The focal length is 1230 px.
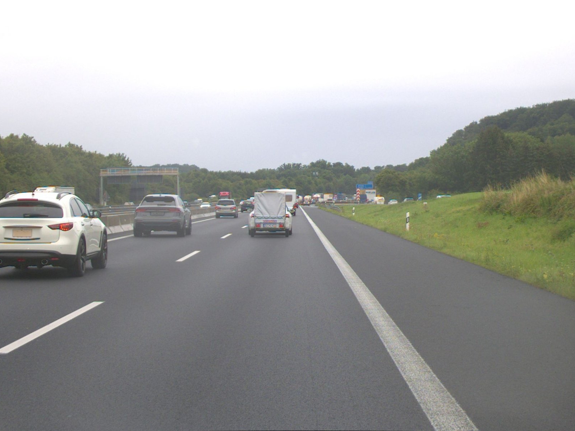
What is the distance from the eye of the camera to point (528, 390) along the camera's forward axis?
32.7 ft

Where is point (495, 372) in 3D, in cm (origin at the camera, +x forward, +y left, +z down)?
(1087, -184, 138)

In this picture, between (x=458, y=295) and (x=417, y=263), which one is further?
(x=417, y=263)

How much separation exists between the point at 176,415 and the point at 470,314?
7992 mm

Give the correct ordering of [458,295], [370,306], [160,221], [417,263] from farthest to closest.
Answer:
[160,221]
[417,263]
[458,295]
[370,306]

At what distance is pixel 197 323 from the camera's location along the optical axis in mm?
14888

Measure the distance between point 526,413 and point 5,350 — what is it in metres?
5.75

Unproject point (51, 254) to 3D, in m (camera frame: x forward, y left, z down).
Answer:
(22.25, 4.25, 0.70)

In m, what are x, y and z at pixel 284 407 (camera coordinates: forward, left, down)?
(8.94, 0.03, 1.39)

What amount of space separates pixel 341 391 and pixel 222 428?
1.82 m

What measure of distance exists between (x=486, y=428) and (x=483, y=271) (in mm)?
18209

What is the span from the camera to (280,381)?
1037 cm

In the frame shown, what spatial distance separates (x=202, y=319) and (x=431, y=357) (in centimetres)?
432

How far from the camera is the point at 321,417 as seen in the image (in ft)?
28.3

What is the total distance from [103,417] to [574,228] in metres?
29.8

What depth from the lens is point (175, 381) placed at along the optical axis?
1037 centimetres

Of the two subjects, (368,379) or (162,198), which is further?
(162,198)

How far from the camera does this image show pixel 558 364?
11403mm

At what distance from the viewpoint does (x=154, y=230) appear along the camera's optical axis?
160 feet

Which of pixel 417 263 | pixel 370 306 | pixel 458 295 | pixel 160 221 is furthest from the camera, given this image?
pixel 160 221

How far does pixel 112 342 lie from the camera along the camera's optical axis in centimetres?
1320

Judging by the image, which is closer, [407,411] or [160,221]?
[407,411]

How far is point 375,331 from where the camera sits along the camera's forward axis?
14.4 m
